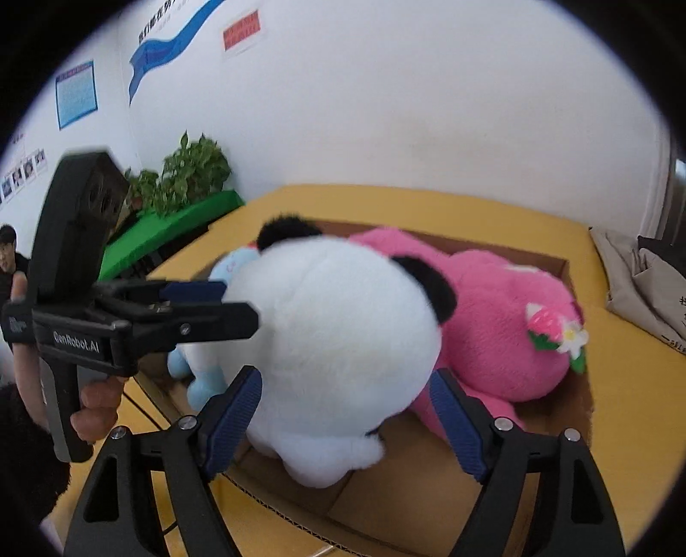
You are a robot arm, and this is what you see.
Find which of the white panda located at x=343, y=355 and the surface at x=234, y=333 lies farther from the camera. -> Between the white panda located at x=343, y=355 and the surface at x=234, y=333, the one lying at greater depth is the white panda located at x=343, y=355.
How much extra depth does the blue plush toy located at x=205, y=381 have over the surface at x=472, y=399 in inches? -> The extra depth of the blue plush toy located at x=205, y=381 over the surface at x=472, y=399 is 5.8 inches.
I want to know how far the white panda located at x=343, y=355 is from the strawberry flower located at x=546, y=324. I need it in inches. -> Between the white panda located at x=343, y=355 and the strawberry flower located at x=546, y=324, the distance is 5.4 inches.
